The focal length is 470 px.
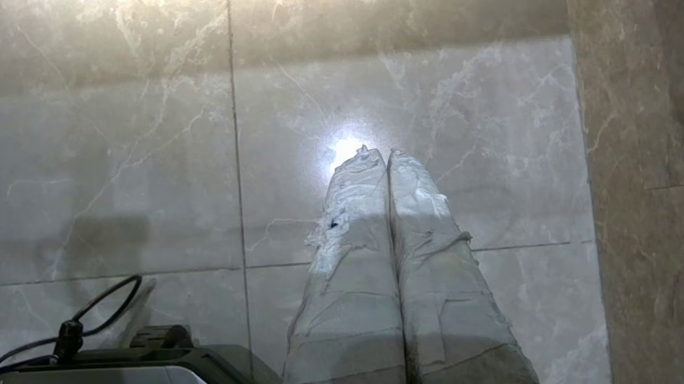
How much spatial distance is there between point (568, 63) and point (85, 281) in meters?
0.837

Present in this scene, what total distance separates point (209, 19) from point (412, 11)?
0.328 metres

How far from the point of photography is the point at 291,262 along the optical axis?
72.8 centimetres

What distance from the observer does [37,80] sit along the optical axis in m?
0.778

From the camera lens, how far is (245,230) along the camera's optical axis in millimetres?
735

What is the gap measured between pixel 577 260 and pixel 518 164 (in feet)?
0.556

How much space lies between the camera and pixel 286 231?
28.75 inches

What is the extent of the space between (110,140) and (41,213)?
0.544ft

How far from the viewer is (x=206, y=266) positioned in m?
0.736

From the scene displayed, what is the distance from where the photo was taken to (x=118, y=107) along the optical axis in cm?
76.4

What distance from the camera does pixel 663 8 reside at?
514 mm

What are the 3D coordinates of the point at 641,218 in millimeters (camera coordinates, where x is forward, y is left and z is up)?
(585, -377, -33)

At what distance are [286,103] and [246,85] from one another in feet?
0.239

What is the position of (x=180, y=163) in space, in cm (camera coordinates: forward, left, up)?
(75.0, 26.0, 4.7)

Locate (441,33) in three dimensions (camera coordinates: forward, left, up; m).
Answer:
(0.737, -0.156, 0.252)

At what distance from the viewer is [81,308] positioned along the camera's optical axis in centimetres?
74.8

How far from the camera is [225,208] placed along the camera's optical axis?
2.428 ft

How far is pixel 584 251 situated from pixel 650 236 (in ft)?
0.445
